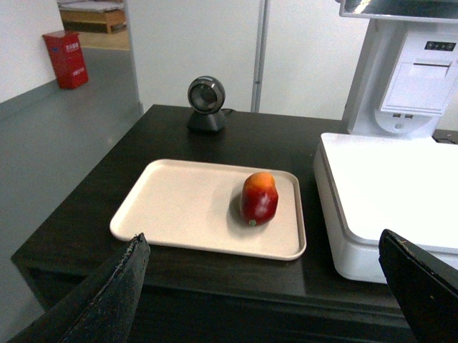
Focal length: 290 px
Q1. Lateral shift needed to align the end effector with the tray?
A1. I'd say 10.1 cm left.

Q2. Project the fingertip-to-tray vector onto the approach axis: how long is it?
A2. 33.7 cm more.

